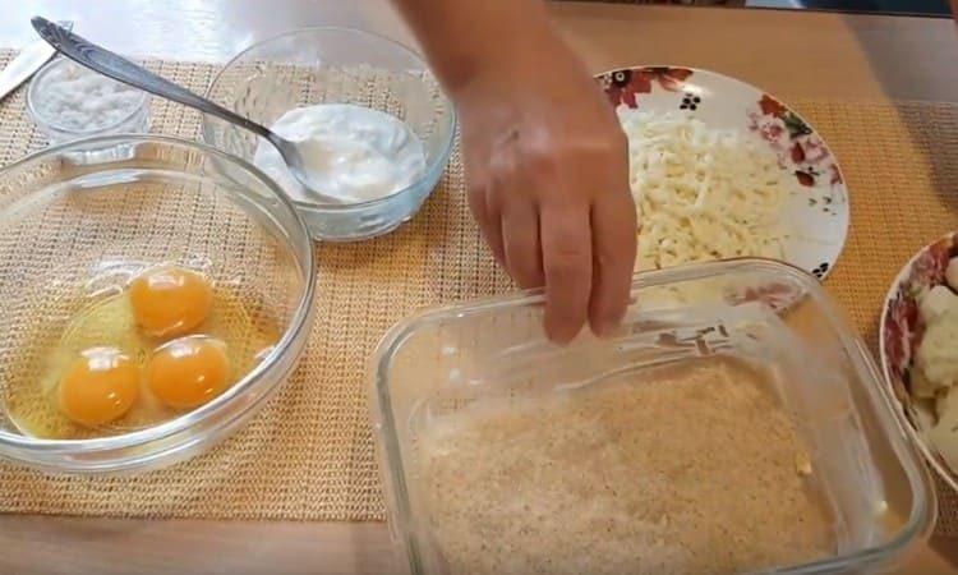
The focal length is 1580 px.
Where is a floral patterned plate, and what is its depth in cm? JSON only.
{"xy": [768, 125], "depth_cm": 85.7}
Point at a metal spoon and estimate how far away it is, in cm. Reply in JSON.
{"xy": [166, 91], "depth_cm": 78.8}
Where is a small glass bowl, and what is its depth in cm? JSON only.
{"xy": [339, 83], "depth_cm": 86.3}
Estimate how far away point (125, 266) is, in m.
0.790
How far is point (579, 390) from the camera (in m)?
0.749
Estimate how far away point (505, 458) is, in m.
0.720
